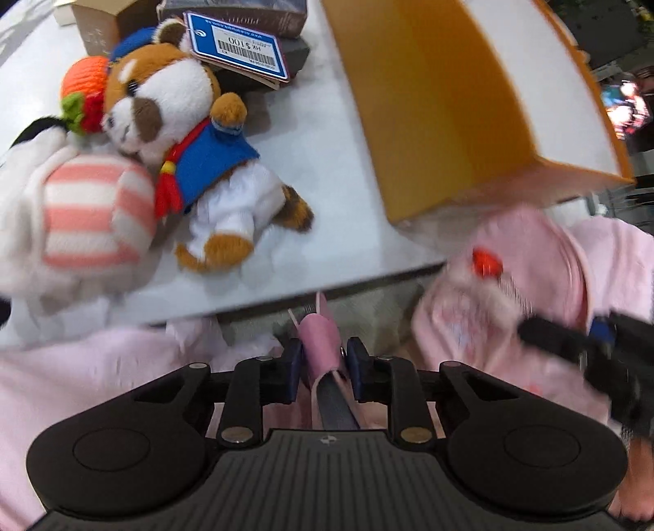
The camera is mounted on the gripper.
Q: Is the gap between the camera and pixel x=350, y=89 smaller than 300 mm?
A. No B. Yes
A: B
Q: depth from camera for pixel x=496, y=169
A. 191 mm B. 103 mm C. 660 mm D. 356 mm
A: B
Q: depth of pixel x=422, y=124
A. 288 mm B. 137 mm C. 31 mm D. 66 mm
A: B
Q: Between pixel x=350, y=89 and pixel x=160, y=408, how far is it?
A. 141 mm B. 472 mm C. 315 mm D. 211 mm
A: D
Q: From the camera, how far is pixel x=160, y=408?
A. 62 mm B. 130 mm C. 29 mm
A: A
